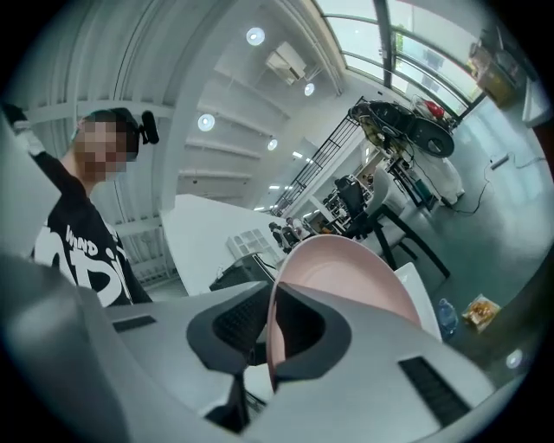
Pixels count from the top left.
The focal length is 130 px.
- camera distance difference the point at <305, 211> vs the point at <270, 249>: 3.68m.
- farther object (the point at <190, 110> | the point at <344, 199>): The point at <344, 199>.
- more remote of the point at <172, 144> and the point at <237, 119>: The point at <237, 119>.
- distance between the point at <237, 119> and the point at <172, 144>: 4.60m.
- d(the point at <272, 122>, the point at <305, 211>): 4.90m.
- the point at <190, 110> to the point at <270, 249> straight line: 3.20m.
